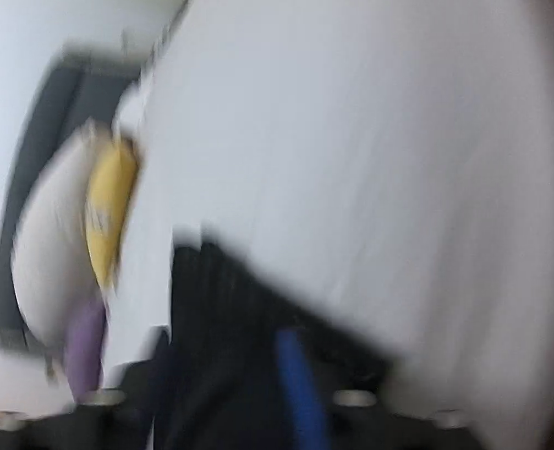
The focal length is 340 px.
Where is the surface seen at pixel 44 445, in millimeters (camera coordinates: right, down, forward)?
(-49, 49, 49)

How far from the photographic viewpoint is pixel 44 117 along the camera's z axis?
1595 millimetres

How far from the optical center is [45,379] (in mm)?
1624

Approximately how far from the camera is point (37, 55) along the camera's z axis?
1.521m

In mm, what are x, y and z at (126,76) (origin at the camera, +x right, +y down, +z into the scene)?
(-910, -953, 1829)

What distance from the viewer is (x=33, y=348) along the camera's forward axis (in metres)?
1.599

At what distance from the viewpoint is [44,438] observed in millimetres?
51

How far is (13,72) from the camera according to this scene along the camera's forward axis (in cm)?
145.4

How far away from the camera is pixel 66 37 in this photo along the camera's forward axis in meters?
1.593

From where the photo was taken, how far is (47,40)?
1533mm

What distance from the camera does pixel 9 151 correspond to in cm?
149.8
